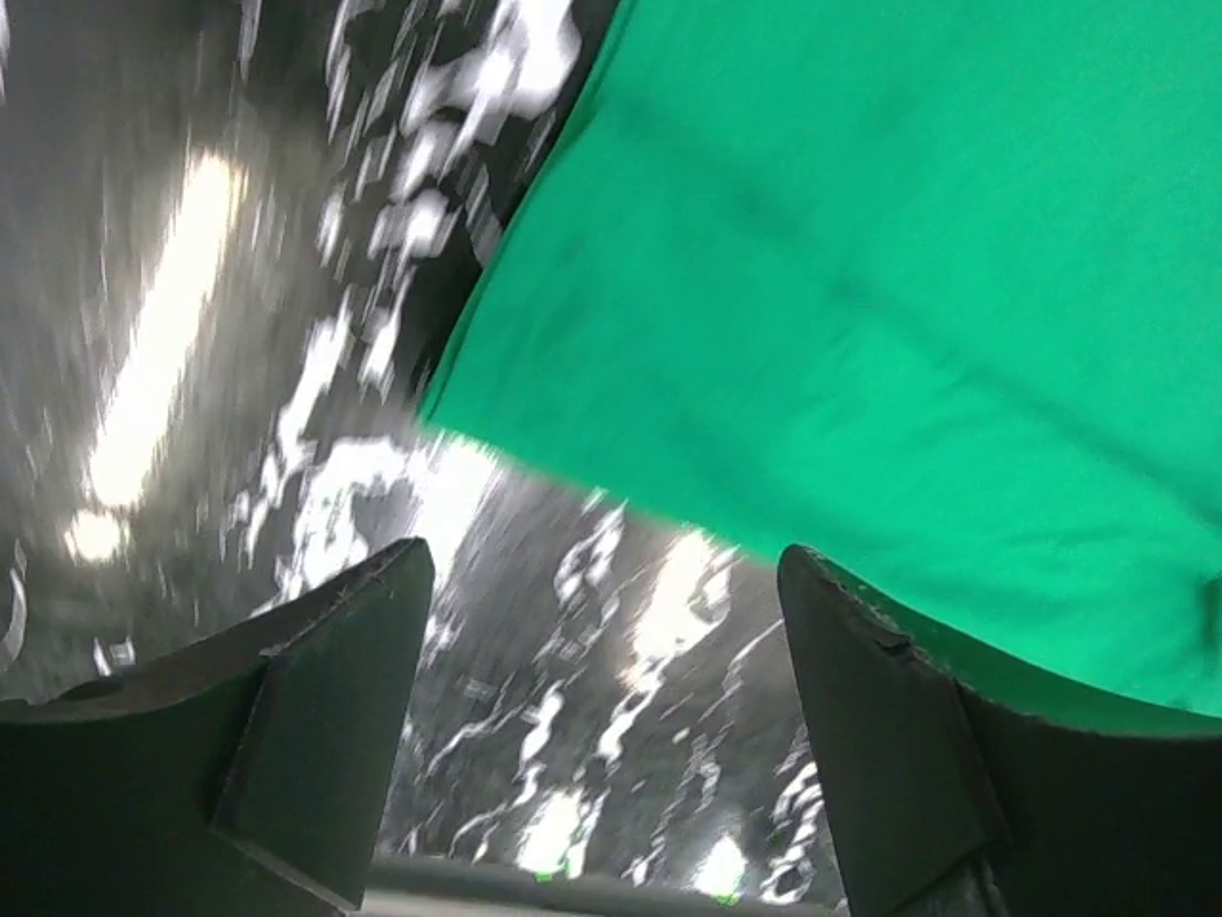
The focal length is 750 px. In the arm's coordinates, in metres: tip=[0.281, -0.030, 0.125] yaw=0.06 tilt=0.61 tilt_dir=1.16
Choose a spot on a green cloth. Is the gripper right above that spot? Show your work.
Green cloth: pixel (860, 287)
Going straight down, the gripper lands at: (509, 424)
Offset right in the image ≈ 0.129 m
Offset up in the image ≈ 0.042 m
Image right, in the arm's axes = (cos(yaw), sin(yaw)) = (cos(0.06), sin(0.06)) = (0.998, 0.060)
Image up, in the arm's axes = (-sin(yaw), cos(yaw)) = (-0.060, 0.998)
Move = offset right × image right + offset up × image up = 0.129 × (0.998, 0.060) + 0.042 × (-0.060, 0.998) = (0.126, 0.050) m
New position = tip + move = (0.281, -0.030) + (0.126, 0.050) = (0.407, 0.020) m
Length of the move = √(0.126² + 0.050²) = 0.136 m
Lined up (within 0.02 m)? 0.136 ≥ 0.02, so no
